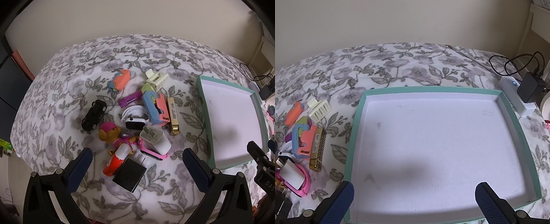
**Question:** What's the distance to the tray at pixel (353, 138) from the camera position? Roughly is fine.
**Answer:** 21 cm.

**Question:** Range to the spot at (458, 17)? Roughly is fine.
**Answer:** 44 cm.

**Question:** Please tell me the depth of the spot at (391, 179) as seen from the camera. Roughly is fine.
**Answer:** 19 cm.

**Question:** How far do you reckon the tray at pixel (353, 138) is from the spot at (451, 57)? Roughly is fine.
**Answer:** 37 cm.

**Question:** Give me the depth of the spot at (362, 172). Roughly is fine.
**Answer:** 20 cm.

**Question:** What's the distance to the spot at (481, 118) from the camera position? Roughly is fine.
**Answer:** 27 cm.

